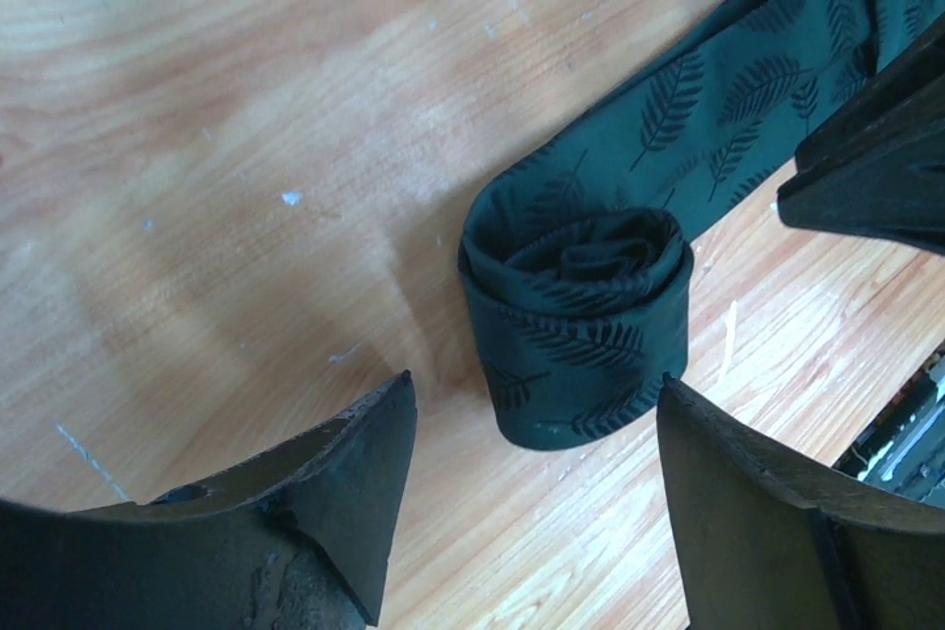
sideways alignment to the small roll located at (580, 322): Right 1 centimeter
